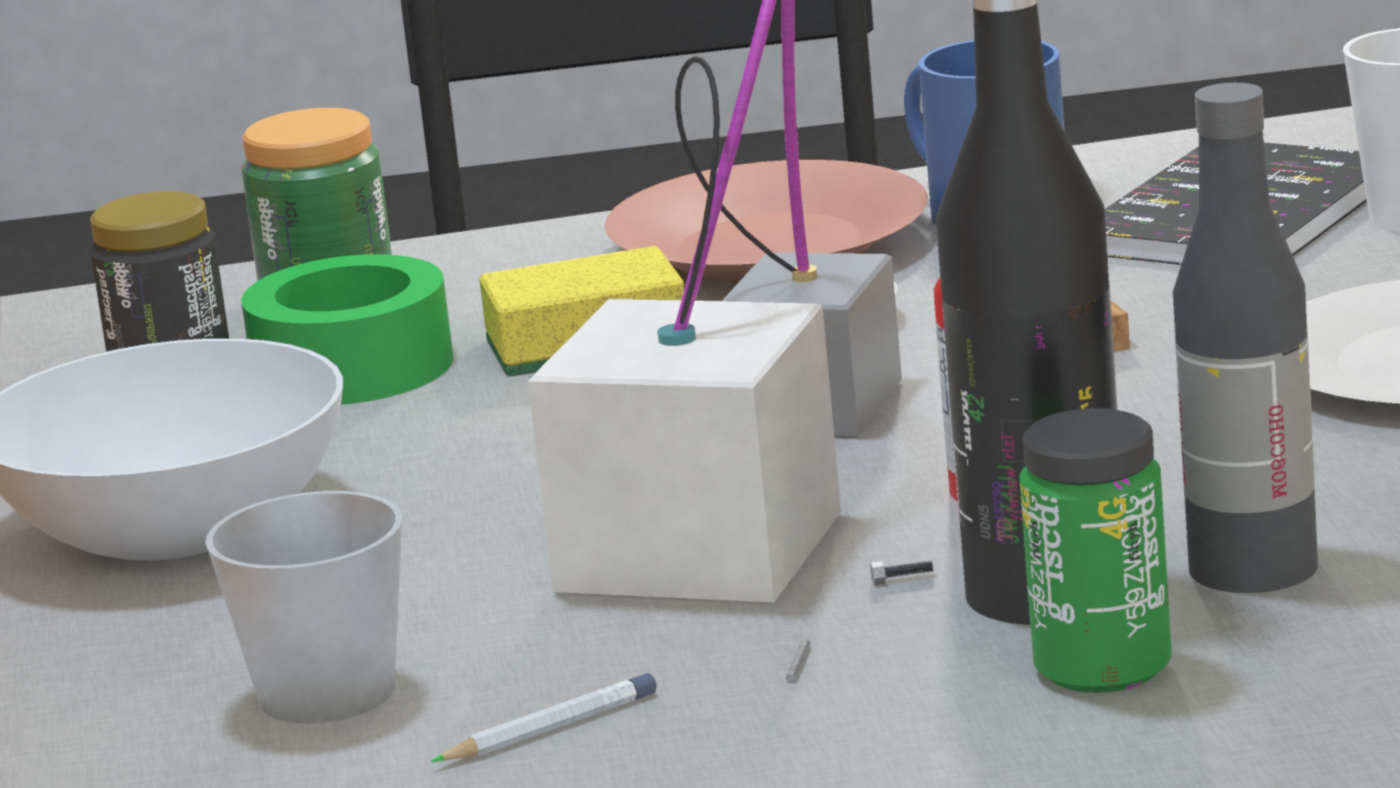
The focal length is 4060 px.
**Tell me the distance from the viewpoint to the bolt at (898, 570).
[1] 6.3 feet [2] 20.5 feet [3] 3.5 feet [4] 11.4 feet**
1

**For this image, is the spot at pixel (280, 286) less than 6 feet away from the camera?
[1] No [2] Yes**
1

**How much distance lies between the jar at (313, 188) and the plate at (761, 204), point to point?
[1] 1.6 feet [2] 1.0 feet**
2

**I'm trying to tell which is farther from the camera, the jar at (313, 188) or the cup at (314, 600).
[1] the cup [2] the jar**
2

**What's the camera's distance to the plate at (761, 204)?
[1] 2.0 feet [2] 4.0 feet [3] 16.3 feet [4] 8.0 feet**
4

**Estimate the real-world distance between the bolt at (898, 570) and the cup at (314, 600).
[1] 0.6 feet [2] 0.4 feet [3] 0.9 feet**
3

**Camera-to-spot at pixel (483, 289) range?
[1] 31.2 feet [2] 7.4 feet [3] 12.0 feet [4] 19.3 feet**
2

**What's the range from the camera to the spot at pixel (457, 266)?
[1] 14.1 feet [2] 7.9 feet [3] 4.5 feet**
2

